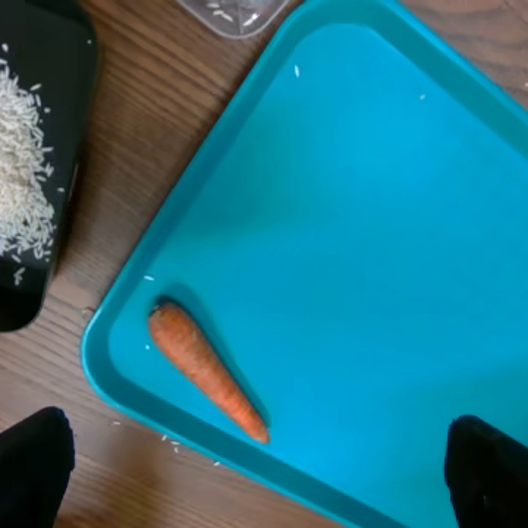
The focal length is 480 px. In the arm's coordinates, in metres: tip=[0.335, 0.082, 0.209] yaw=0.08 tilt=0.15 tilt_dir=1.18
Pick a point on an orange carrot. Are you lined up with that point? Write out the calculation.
Orange carrot: pixel (179, 339)
Spot straight below the gripper: (236, 212)
Gap right in the image: about -0.035 m
Gap up in the image: about -0.074 m
Image right, in the arm's axes = (cos(yaw), sin(yaw)) = (cos(0.08), sin(0.08)) = (0.997, 0.080)
Image up, in the arm's axes = (-sin(yaw), cos(yaw)) = (-0.080, 0.997)
Move = gap right * image right + gap up * image up = -0.035 * (0.997, 0.080) + (-0.074) * (-0.080, 0.997) = (-0.029, -0.077) m
Goal = tip + move = (0.335, 0.082) + (-0.029, -0.077) = (0.306, 0.005) m
Distance to move = sqrt((-0.029)^2 + (-0.077)^2) = 0.082 m
Lined up (within 0.02 m)? 0.082 >= 0.02, so no
